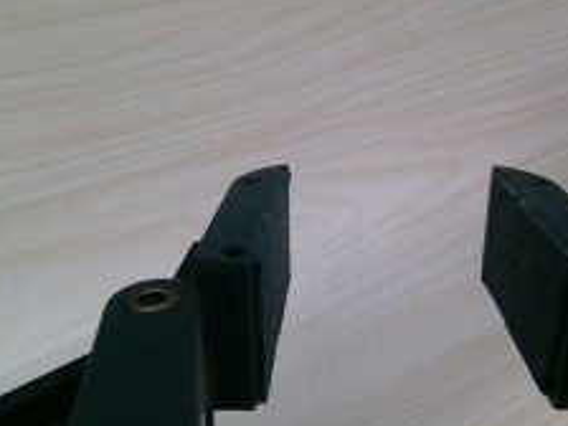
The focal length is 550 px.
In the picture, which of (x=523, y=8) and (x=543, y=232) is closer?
(x=543, y=232)

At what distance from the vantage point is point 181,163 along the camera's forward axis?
0.797 ft

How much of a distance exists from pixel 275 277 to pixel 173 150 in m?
0.163

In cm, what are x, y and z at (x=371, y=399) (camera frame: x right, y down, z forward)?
(3.0, 6.3, 18.5)

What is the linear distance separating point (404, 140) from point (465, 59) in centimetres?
8.1

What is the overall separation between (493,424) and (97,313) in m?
0.142

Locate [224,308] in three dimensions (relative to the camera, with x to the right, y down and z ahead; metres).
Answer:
(-0.008, 0.014, 0.082)

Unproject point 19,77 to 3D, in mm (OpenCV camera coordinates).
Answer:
(-120, -62, 269)

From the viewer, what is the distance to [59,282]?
206mm

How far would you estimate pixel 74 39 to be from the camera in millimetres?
287

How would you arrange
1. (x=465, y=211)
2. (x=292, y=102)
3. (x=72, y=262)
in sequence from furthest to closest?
(x=292, y=102) → (x=465, y=211) → (x=72, y=262)

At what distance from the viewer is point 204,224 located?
0.225m

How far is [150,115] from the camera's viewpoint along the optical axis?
0.850 feet

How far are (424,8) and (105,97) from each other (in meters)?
0.195

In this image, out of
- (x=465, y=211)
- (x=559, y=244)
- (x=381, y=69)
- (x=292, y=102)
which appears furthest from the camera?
(x=381, y=69)

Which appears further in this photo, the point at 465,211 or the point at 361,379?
the point at 465,211

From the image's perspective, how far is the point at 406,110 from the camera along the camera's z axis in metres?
0.274

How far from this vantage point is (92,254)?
214mm

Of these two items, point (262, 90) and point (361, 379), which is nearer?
point (361, 379)

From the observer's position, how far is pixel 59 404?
2.87 inches

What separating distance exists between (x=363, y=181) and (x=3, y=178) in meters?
0.146

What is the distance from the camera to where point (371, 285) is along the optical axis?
21.1 centimetres

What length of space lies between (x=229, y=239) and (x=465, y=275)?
156mm
